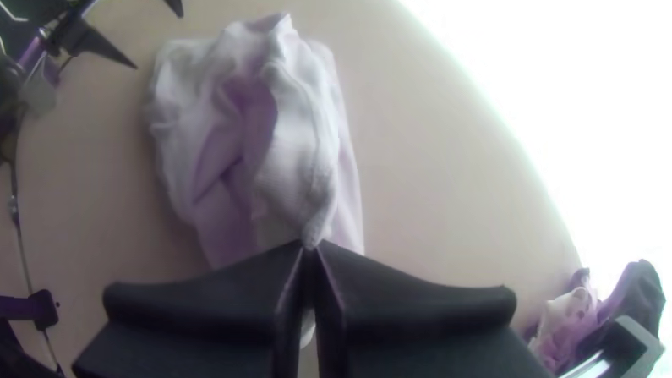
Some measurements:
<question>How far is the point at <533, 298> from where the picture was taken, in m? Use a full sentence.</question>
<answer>The point at <533, 298> has a depth from the camera of 0.331 metres.</answer>
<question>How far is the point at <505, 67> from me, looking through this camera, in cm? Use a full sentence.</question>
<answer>The point at <505, 67> has a depth from the camera of 48.5 centimetres.</answer>
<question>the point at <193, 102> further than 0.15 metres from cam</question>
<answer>Yes.</answer>
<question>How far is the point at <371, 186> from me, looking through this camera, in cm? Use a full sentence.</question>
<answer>Looking through the camera, the point at <371, 186> is about 33.7 centimetres away.</answer>
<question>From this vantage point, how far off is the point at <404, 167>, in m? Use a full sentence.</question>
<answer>Along the camera's viewing axis, the point at <404, 167> is 0.355 metres out.</answer>
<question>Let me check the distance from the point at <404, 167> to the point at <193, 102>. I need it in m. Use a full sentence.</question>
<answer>The point at <404, 167> and the point at <193, 102> are 0.255 metres apart.</answer>
